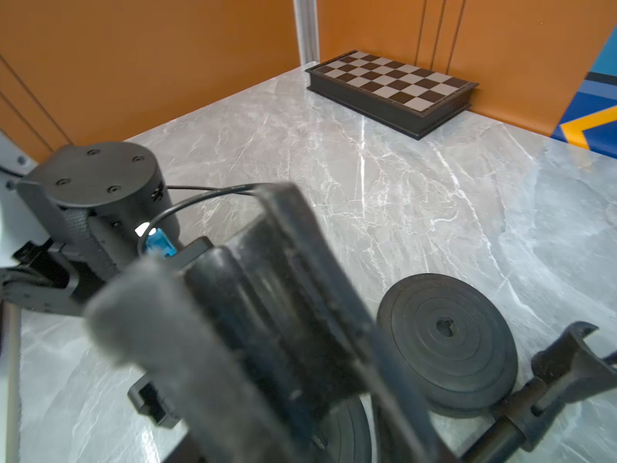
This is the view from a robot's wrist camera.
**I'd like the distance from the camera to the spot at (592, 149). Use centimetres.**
Close to 39.4 cm.

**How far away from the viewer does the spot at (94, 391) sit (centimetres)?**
It's about 24.0 cm away.

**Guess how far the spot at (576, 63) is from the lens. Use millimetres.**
I'd estimate 361 mm.

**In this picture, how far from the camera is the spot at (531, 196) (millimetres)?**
About 326 mm.

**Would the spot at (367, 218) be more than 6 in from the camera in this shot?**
Yes.

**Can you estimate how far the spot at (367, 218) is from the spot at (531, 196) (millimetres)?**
211 mm

